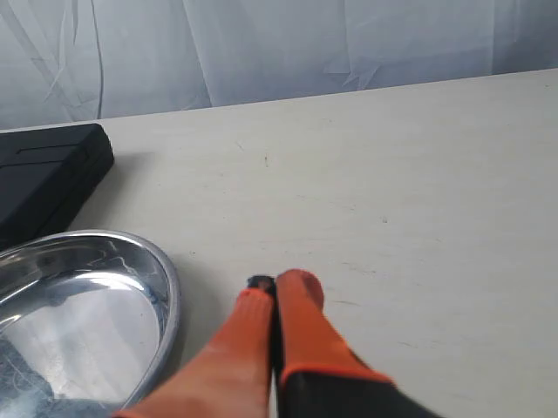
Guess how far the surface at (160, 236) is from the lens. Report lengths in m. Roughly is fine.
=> It's about 0.44 m away.
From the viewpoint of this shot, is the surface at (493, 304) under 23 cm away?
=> No.
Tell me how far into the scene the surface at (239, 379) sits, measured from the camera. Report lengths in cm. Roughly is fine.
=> I'd estimate 7 cm.
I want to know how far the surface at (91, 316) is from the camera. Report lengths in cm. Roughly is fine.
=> I'd estimate 36 cm.
